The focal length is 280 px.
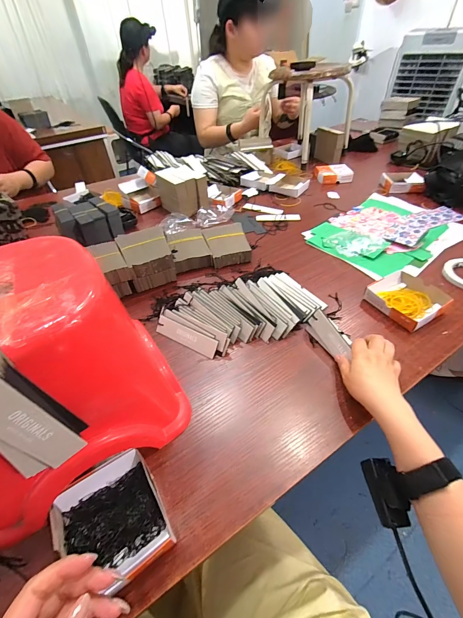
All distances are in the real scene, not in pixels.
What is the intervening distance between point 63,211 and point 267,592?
89.8 centimetres

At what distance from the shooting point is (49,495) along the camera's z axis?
0.30 m

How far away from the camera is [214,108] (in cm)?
132.0

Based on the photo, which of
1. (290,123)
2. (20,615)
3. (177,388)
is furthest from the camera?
(290,123)

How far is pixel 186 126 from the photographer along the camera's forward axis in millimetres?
2276

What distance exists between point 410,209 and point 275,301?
59.8 centimetres

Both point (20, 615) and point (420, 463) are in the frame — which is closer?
point (20, 615)

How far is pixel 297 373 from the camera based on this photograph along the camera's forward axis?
44.5cm

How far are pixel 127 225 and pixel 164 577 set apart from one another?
2.518 ft

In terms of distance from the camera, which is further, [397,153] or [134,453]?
[397,153]

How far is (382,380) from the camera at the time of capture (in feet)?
1.18

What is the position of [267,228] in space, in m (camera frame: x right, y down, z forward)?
(0.100, -0.224, 0.776)

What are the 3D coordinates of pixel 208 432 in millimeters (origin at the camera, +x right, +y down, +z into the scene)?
(-32, 170, 383)

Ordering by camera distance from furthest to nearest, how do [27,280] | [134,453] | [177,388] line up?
[177,388] > [134,453] > [27,280]

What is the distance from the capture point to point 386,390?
1.150 ft

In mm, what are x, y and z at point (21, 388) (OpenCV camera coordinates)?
(-162, 61, 213)

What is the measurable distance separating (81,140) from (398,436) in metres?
1.96

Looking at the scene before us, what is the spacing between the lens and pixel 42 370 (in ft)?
0.75

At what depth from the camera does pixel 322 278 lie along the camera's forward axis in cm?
60.9

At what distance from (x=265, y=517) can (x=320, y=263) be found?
0.53 meters

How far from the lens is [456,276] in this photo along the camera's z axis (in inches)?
22.64

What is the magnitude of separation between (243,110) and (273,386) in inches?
55.71

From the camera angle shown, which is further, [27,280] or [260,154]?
[260,154]
